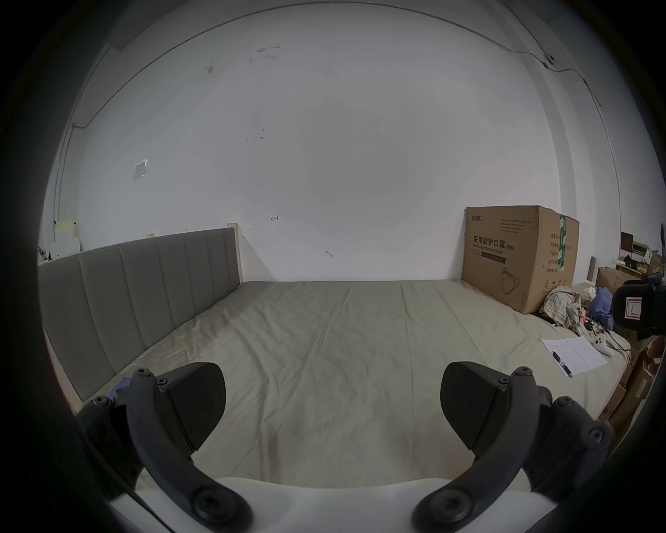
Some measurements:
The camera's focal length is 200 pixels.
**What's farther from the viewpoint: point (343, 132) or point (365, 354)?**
point (343, 132)

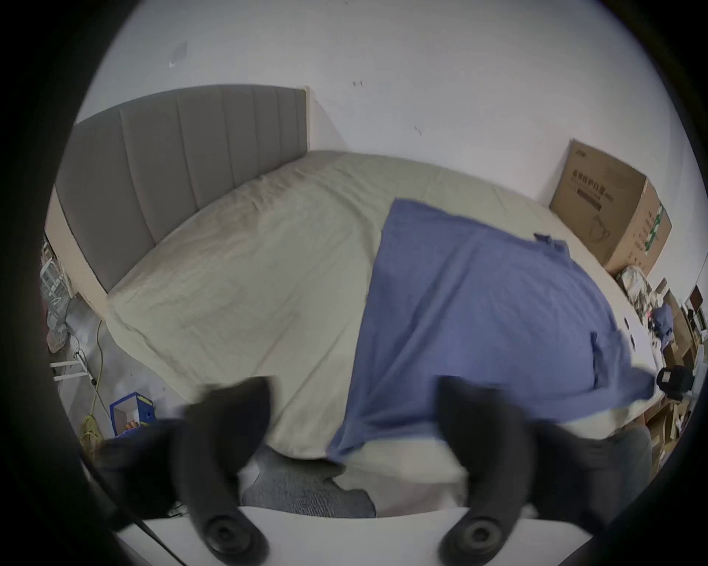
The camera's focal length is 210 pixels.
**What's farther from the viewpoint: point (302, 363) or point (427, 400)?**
point (302, 363)

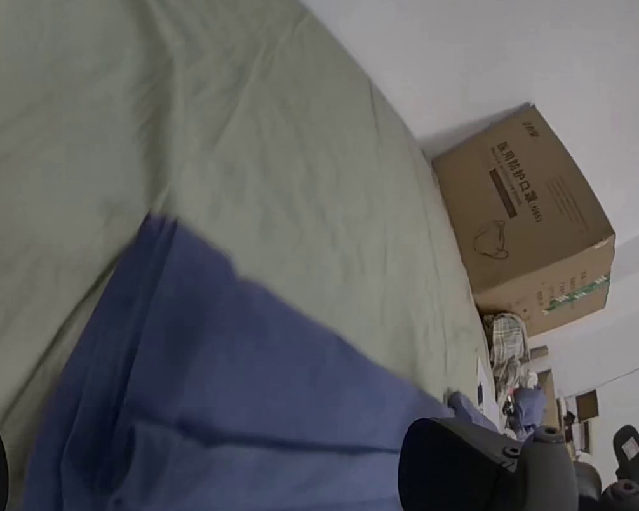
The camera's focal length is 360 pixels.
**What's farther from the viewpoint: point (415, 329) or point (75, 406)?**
point (415, 329)

